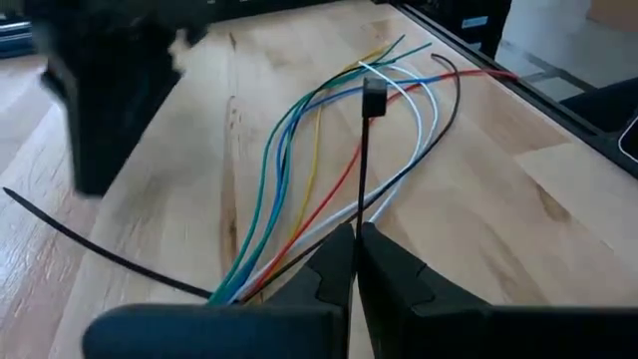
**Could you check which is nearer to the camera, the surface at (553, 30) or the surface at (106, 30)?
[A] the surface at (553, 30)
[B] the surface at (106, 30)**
[B] the surface at (106, 30)

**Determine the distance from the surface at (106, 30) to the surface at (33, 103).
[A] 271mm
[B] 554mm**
[A] 271mm

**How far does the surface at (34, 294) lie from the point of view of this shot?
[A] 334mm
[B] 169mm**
[B] 169mm

